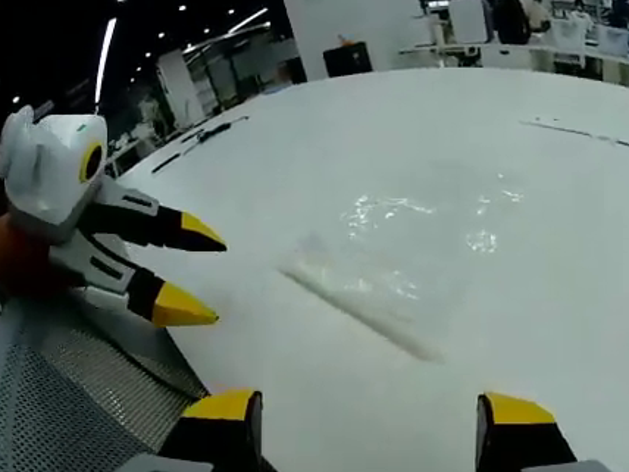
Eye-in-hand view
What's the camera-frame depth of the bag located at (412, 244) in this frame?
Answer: Estimated at 27 cm.
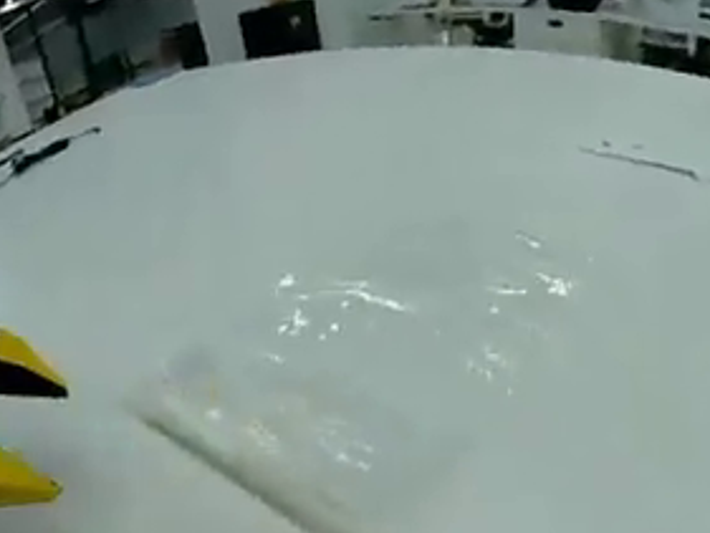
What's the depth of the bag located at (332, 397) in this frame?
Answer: Estimated at 26 cm.
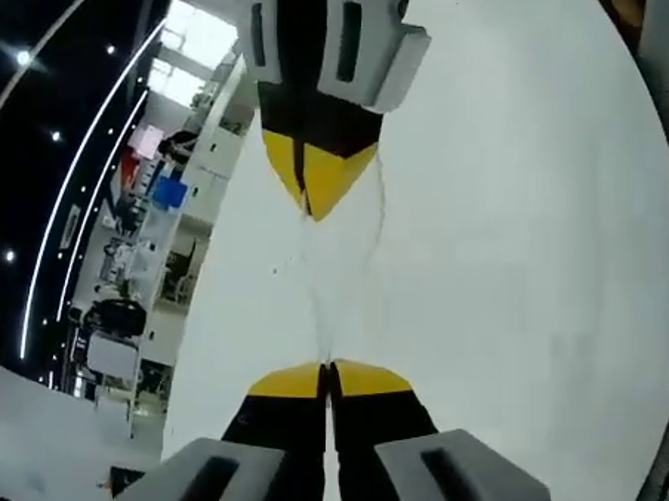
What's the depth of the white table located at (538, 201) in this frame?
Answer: Estimated at 25 cm.
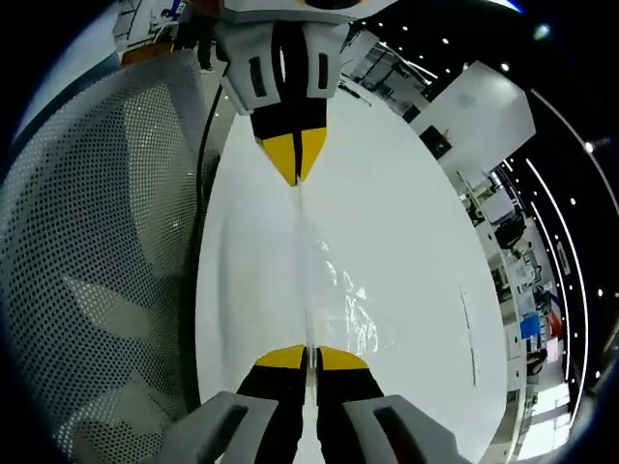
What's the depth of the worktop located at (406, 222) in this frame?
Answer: Estimated at 41 cm.
